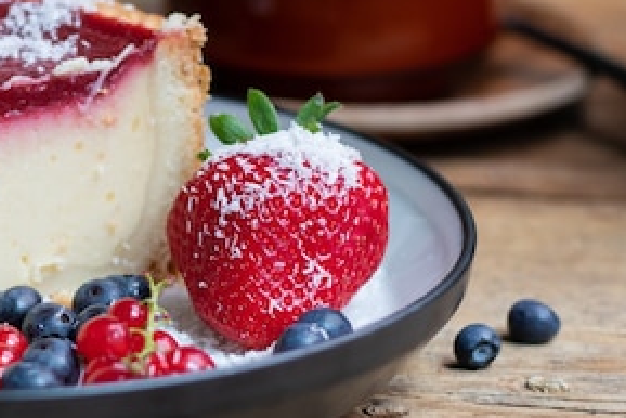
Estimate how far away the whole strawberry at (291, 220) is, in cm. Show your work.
Edge pixels: (257, 90), (257, 349)
True size ≈ 5.1 cm
Apparent size = 349 - 90 = 259 px
Focal length ≈ 3810 px
Depth = focal length * true size / apparent size = 3810 * 5.1 / 259 = 75.0 cm
